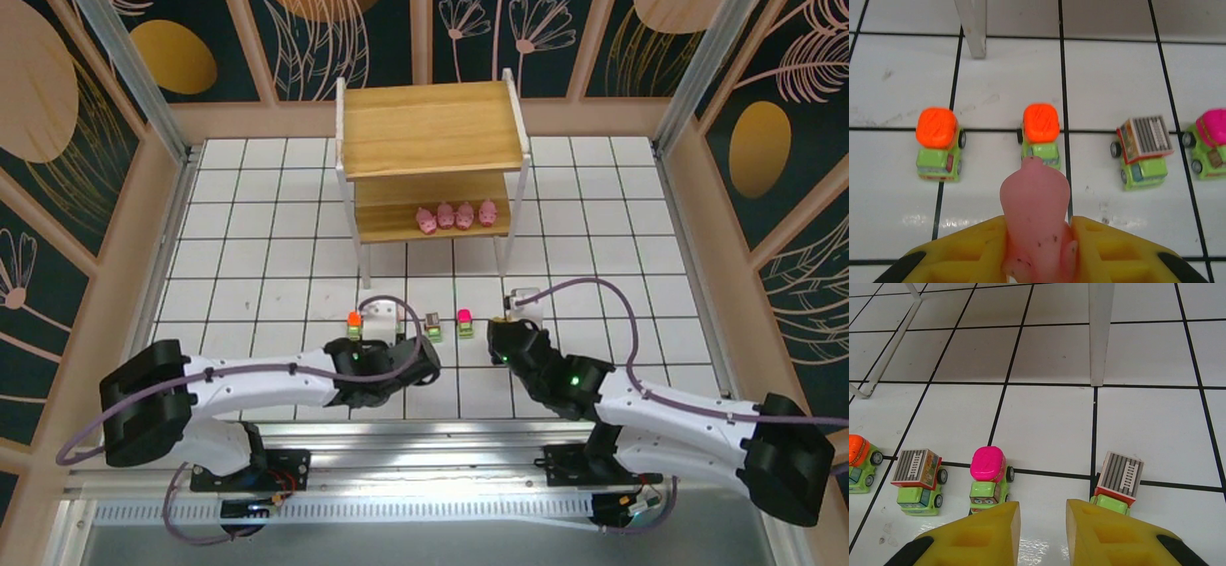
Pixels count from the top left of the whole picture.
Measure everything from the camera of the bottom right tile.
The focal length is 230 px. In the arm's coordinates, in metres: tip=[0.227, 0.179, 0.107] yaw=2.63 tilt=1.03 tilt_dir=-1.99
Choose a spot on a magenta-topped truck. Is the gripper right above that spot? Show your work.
Magenta-topped truck: at (989, 476)
Spot straight below the gripper: (1062, 541)
Error right in the image ≈ -0.050 m
Error up in the image ≈ 0.042 m
Image right, in the arm's axes = (cos(yaw), sin(yaw)) = (cos(2.63), sin(2.63)) = (-0.872, 0.490)
Image up, in the arm's axes = (-sin(yaw), cos(yaw)) = (-0.490, -0.872)
Move = error right · image right + error up · image up = -0.050 · (-0.872, 0.490) + 0.042 · (-0.490, -0.872) = (0.023, -0.061) m
Goal = tip + move = (0.227, 0.179) + (0.023, -0.061) = (0.250, 0.118) m
Distance to move = √(0.023² + (-0.061)²) = 0.065 m
Lined up (within 0.02 m)? 0.065 ≥ 0.02, so no
